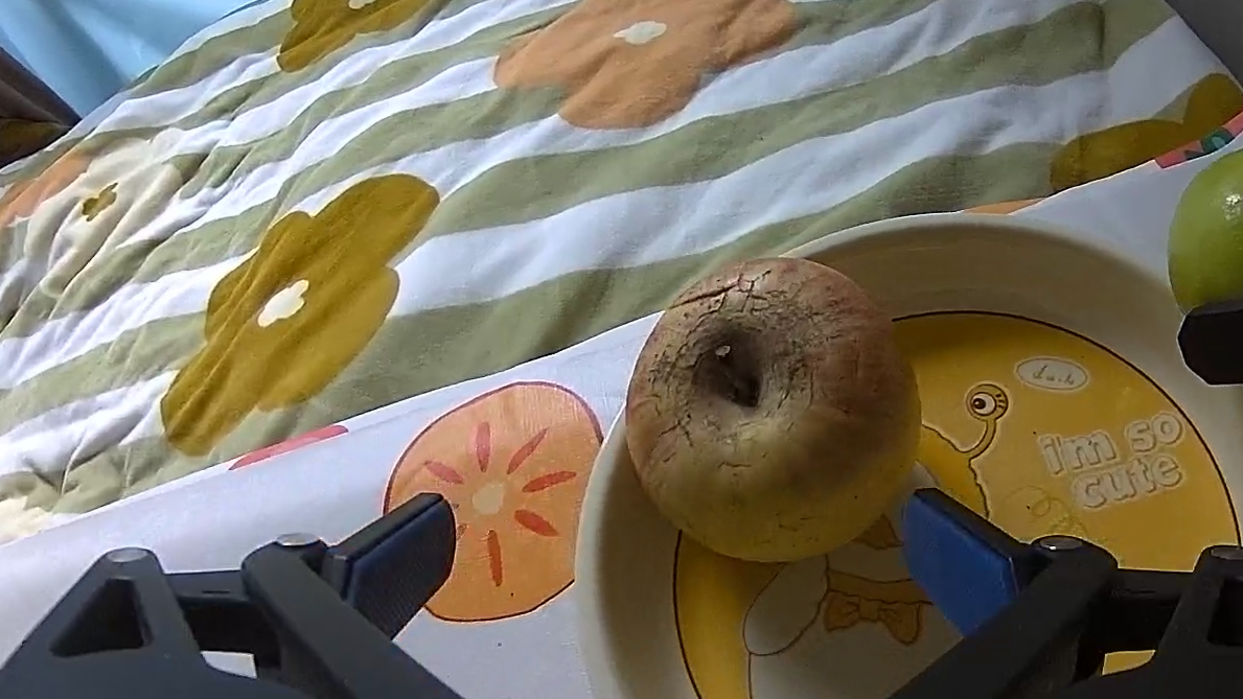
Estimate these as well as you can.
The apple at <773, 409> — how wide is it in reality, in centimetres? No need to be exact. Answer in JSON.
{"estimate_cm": 7}
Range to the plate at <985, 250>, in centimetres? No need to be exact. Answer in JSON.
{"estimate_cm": 23}
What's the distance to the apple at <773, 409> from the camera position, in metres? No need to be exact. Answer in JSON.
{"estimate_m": 0.17}
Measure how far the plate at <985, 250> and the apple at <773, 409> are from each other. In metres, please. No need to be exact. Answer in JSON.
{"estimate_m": 0.10}
